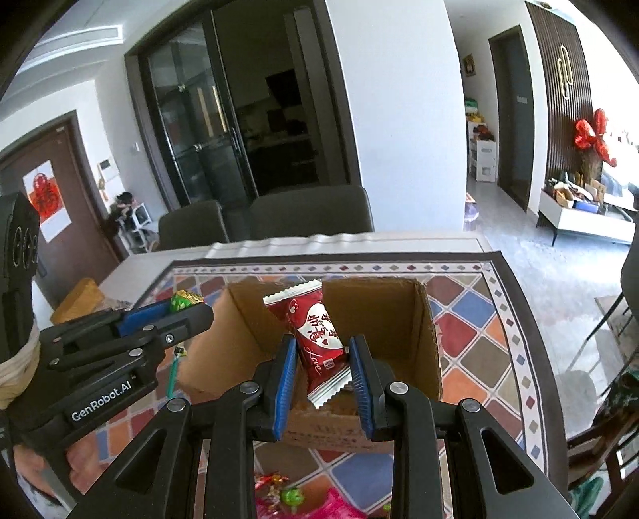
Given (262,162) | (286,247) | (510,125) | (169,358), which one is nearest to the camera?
(169,358)

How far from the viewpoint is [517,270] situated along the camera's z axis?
53.41 inches

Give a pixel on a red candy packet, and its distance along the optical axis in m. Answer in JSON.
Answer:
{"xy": [316, 323], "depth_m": 0.120}

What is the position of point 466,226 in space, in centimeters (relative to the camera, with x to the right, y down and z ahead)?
(106.9, -36.2, 159.2)

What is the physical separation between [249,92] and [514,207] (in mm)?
3700

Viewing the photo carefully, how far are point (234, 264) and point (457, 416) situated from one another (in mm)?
640

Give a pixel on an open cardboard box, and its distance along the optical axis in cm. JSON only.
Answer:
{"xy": [427, 319], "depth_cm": 20.5}

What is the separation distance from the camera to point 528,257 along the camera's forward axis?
142.0 centimetres

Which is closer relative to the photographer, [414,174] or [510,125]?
[414,174]

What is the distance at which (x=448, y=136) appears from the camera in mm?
990

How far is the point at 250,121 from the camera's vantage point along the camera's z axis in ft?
9.696

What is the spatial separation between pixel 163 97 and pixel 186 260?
153.7 centimetres

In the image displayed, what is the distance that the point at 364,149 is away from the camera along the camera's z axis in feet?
3.763

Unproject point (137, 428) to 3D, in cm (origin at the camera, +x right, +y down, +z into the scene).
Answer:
(-32.3, 26.7, 27.3)

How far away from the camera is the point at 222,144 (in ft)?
4.599

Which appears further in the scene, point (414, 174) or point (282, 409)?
point (414, 174)

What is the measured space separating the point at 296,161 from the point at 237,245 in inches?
110.60

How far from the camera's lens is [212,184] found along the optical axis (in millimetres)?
1631

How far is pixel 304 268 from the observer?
0.558 meters

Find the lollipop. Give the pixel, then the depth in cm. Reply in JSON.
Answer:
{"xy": [186, 300], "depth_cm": 14.8}
